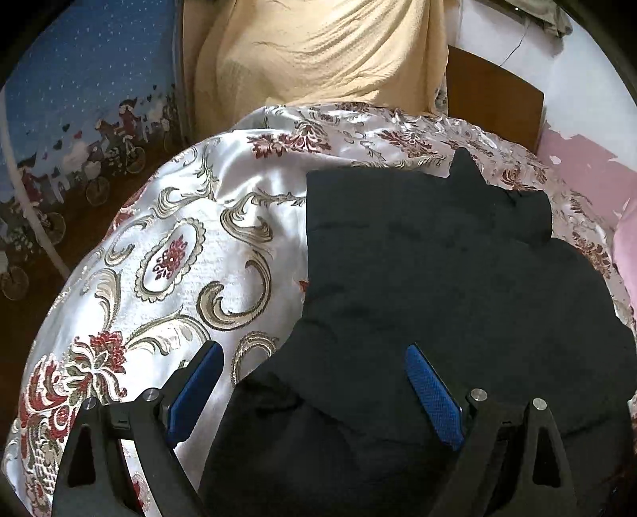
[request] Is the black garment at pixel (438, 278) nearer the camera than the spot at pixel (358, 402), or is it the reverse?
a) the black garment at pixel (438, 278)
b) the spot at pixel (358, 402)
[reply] b
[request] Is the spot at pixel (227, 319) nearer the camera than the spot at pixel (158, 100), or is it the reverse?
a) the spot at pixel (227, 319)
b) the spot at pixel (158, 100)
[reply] a
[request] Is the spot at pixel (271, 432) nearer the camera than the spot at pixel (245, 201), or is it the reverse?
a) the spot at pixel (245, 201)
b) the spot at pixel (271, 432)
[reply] b
